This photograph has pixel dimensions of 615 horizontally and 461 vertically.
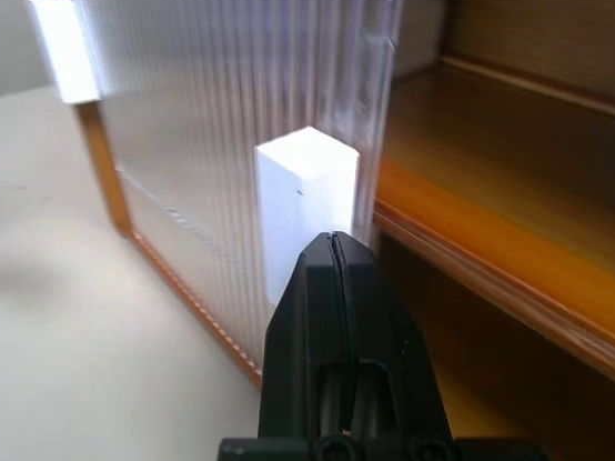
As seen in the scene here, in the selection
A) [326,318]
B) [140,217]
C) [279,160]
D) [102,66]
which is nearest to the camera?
[326,318]

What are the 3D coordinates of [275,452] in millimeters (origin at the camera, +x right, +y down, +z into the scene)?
(-4, 30, 59)

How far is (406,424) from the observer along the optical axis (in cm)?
6.5

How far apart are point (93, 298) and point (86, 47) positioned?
157 millimetres

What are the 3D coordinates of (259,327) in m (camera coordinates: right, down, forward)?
(-0.020, 0.040, 0.183)

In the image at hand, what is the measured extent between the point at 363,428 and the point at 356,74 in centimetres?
7.7

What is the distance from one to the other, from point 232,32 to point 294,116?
35 mm

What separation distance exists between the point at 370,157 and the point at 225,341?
179 millimetres

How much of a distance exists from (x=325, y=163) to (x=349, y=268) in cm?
2.4

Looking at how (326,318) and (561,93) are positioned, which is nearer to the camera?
(326,318)

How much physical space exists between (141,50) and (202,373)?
17.1 cm

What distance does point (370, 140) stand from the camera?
108mm

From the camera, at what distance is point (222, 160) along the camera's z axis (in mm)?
145

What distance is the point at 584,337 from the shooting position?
0.367ft

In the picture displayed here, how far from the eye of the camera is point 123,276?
303 millimetres

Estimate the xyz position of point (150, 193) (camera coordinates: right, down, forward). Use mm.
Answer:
(-92, -22, 255)

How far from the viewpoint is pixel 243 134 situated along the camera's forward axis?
5.05 inches

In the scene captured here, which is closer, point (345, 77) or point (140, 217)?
point (345, 77)

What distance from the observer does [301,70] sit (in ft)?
0.367

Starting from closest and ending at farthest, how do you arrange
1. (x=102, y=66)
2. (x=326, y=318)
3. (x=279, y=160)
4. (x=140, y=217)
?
(x=326, y=318) < (x=279, y=160) < (x=102, y=66) < (x=140, y=217)

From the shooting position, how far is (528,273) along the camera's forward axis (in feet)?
0.401

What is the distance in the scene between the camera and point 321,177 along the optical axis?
0.096m

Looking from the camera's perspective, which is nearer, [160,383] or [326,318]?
[326,318]
